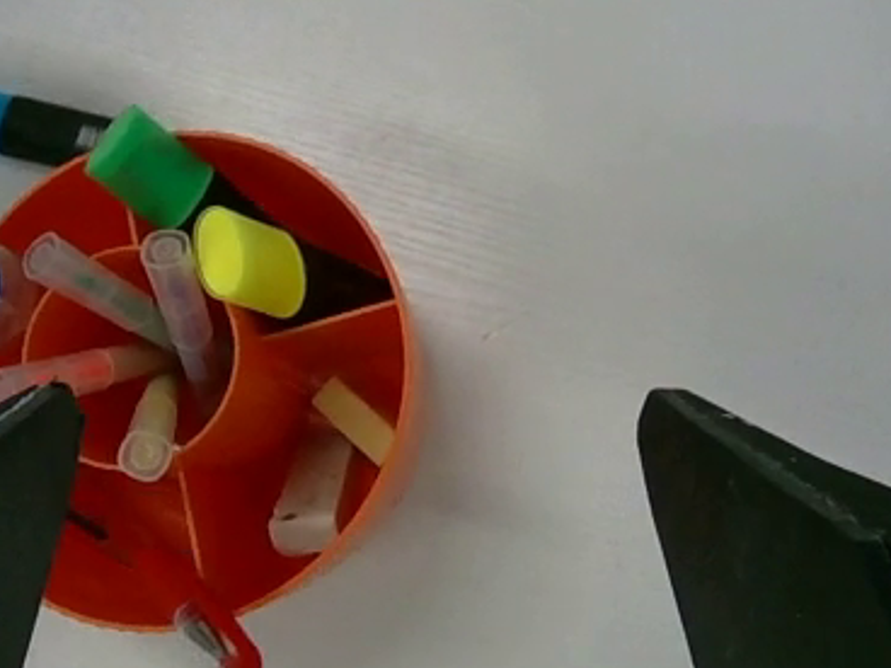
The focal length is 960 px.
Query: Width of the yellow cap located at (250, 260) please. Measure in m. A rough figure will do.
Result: 0.02 m
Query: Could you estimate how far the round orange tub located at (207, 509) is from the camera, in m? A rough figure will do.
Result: 0.27 m
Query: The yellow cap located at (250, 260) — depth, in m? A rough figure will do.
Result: 0.25 m
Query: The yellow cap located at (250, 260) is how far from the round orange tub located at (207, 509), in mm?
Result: 75 mm
